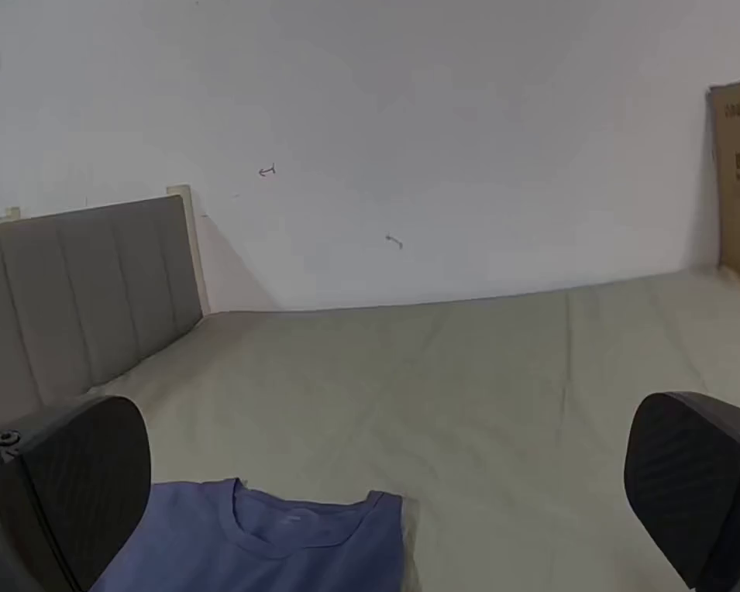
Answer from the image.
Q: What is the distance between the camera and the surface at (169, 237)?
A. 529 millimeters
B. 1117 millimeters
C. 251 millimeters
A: B
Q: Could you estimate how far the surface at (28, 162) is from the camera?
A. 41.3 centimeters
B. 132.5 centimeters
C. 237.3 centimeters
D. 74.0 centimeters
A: B
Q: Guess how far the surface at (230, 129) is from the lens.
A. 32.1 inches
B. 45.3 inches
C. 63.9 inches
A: B
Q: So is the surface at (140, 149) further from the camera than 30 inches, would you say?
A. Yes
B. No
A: A
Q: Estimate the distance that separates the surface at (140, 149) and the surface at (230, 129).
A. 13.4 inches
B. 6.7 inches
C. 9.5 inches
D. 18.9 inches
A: A
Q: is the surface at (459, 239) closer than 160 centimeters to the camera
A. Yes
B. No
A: A
